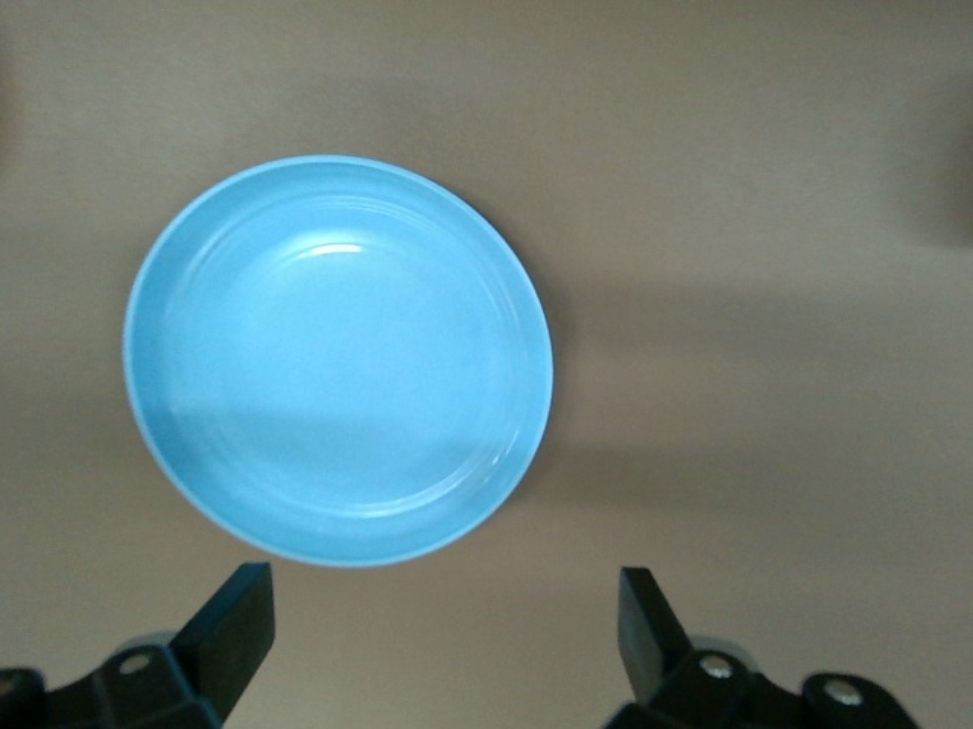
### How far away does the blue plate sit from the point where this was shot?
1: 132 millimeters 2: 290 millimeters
2

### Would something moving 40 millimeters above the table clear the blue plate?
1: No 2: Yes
2

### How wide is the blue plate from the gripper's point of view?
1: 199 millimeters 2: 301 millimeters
1

